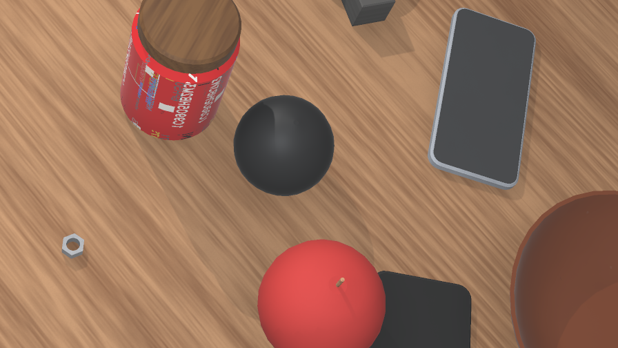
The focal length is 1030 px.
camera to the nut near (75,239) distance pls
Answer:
Approximately 647 millimeters.
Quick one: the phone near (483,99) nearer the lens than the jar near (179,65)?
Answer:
No.
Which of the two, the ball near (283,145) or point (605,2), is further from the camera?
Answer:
Point (605,2).
